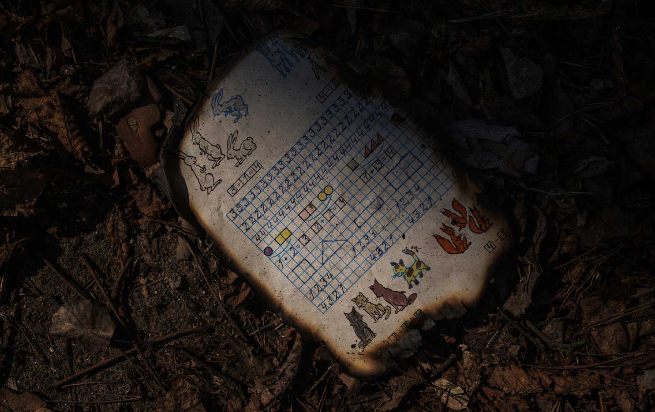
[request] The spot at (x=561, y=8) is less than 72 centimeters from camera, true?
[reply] Yes.
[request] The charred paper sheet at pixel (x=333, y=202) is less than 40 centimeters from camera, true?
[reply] Yes.
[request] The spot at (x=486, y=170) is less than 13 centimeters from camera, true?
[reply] No.
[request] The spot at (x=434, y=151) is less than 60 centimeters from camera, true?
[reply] Yes.
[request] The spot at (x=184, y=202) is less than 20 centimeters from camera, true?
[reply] No.
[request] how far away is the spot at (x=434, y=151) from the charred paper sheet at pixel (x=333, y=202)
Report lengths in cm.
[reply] 6.5 centimeters.
